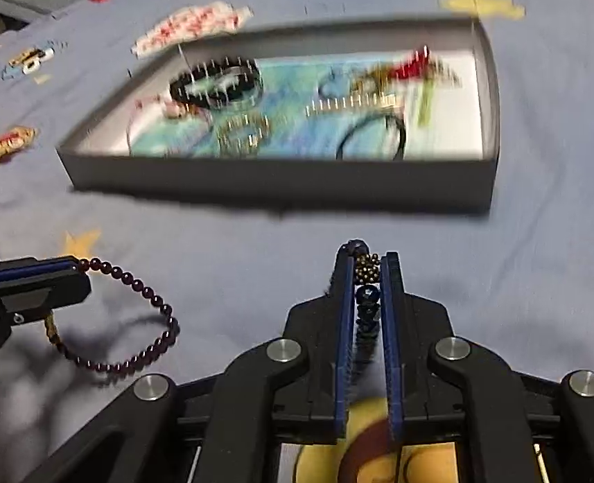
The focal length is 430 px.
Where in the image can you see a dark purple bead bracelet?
(140, 321)

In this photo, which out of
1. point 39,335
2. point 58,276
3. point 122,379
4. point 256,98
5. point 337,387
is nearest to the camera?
point 337,387

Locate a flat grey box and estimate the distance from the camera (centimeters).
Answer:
(285, 177), 21.7 centimeters

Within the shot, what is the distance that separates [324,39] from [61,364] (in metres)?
0.323

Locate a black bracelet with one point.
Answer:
(216, 83)

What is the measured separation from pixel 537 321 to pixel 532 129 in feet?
0.461

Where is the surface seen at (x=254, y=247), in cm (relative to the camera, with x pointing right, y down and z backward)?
(-2.2, 0.3, -22.0)

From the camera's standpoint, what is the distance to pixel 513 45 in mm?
305

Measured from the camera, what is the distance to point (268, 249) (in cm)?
21.8

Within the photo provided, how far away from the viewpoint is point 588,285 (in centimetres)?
15.3

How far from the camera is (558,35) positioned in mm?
306

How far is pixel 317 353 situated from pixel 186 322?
0.128m

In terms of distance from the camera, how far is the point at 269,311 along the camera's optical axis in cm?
19.4

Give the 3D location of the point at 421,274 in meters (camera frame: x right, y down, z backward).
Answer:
(0.055, 0.016, -0.184)

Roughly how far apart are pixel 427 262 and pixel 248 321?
0.086 m

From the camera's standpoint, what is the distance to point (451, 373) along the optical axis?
7.6cm

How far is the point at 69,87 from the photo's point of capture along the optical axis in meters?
0.448

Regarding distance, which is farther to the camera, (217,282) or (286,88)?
(286,88)

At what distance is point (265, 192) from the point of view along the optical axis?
9.11 inches

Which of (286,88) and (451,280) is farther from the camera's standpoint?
(286,88)
